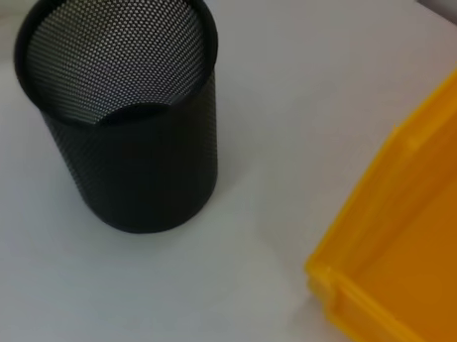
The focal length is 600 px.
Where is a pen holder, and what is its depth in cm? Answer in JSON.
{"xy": [125, 128], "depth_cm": 22.8}
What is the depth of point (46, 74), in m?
0.268
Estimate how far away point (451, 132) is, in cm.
23.4
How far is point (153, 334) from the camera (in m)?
0.299
